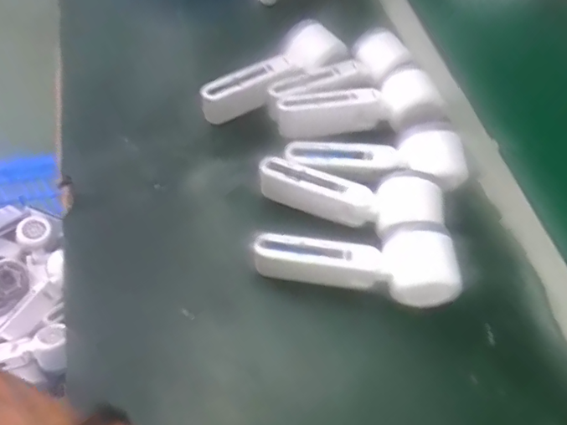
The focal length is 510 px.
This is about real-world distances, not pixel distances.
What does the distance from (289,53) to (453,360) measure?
1.088ft

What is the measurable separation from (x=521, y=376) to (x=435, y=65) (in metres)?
0.428

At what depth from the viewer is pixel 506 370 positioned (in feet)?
1.311

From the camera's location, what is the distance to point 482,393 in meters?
0.395

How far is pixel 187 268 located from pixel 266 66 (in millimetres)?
220

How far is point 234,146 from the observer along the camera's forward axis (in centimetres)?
50.0

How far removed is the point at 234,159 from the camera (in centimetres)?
49.3

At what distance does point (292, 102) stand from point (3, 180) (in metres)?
0.556

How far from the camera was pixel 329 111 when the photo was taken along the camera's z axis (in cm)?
50.5

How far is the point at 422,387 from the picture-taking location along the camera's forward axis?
40.6 cm

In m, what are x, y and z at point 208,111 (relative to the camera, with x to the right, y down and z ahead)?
(-0.075, -0.100, 0.508)

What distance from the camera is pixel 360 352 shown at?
0.428 metres

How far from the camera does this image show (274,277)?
0.435 metres

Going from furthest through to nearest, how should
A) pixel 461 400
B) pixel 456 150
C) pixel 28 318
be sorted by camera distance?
1. pixel 28 318
2. pixel 456 150
3. pixel 461 400

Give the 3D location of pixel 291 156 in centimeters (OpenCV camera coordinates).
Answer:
(0.8, -5.0, 45.9)

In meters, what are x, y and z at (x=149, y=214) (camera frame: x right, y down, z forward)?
(-0.119, 0.002, 0.452)

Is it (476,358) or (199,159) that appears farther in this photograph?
(199,159)

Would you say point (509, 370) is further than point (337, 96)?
No

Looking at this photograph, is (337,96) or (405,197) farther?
(337,96)

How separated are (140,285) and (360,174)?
0.218 metres

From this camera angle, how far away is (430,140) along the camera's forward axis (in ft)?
1.524

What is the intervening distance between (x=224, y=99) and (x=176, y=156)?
7.3cm

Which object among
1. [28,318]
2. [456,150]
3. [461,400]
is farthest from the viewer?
[28,318]
